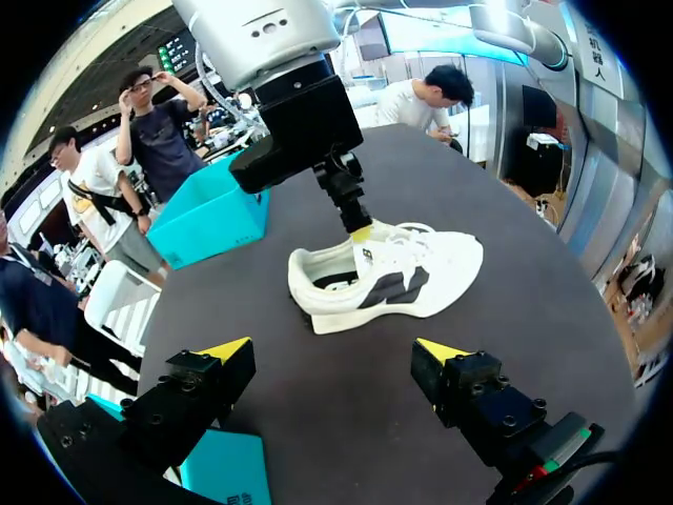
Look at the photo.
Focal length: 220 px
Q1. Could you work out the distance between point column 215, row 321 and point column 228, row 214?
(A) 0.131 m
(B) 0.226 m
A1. B

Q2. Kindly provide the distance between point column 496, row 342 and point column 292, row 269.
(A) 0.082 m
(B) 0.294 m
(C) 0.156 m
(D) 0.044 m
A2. B

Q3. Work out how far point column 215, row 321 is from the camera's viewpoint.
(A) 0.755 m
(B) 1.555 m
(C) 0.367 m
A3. C

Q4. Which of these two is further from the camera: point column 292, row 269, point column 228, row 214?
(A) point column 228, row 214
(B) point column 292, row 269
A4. A

